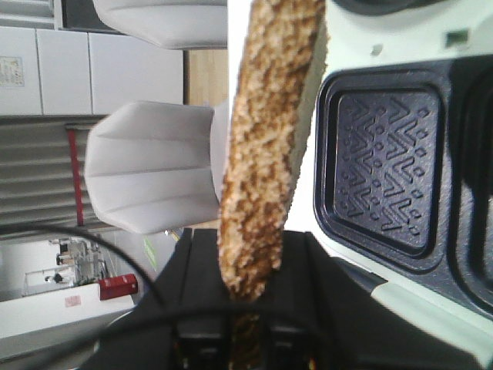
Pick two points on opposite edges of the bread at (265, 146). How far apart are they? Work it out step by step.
Real span ≈ 1.7 cm
Endpoints: (230, 140), (302, 154)
Apparent span = √((302 - 230)² + (154 - 140)²) = 73 px
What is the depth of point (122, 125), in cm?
136.7
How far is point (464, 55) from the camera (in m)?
0.202
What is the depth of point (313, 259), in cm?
9.5
